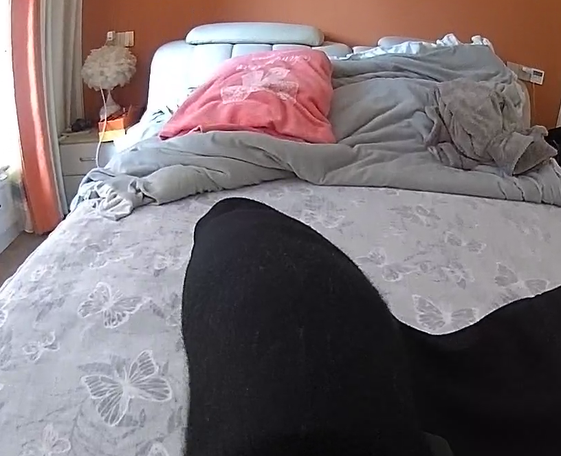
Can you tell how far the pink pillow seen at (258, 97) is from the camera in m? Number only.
1.38
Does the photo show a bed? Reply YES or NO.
YES
